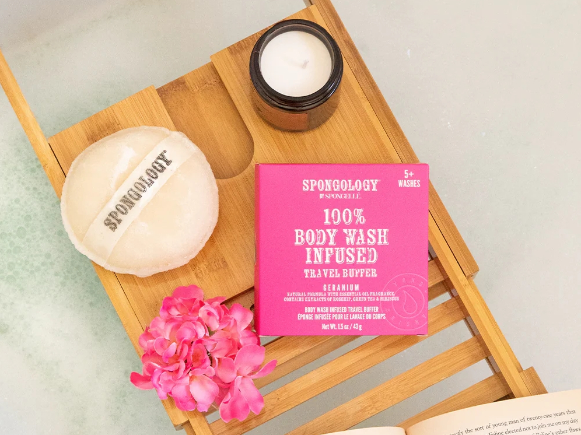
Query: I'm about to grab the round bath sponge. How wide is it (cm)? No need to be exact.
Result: Roughly 10 cm
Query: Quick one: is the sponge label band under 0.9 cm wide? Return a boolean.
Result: False
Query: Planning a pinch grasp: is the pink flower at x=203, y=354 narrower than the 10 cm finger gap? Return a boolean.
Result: True
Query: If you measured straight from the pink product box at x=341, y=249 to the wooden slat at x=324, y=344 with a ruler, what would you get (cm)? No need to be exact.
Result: Roughly 7 cm
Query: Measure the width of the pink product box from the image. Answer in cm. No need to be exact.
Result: Roughly 11 cm
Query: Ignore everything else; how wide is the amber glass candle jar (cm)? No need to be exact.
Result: Roughly 7 cm
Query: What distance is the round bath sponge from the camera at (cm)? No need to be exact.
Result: Roughly 46 cm
